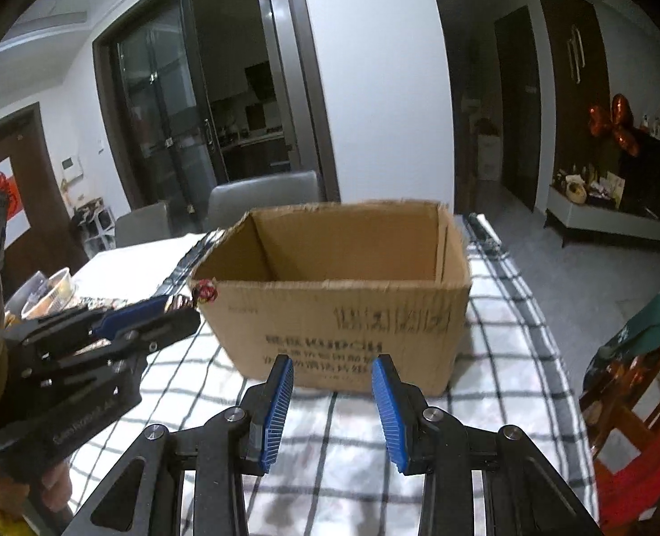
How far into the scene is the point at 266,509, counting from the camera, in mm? 171 mm
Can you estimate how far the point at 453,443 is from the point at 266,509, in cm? 21.8 cm
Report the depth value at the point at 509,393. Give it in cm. 22.6 cm
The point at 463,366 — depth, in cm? 27.1 cm
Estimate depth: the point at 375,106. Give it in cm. 112.0 cm
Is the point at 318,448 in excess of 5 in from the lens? yes
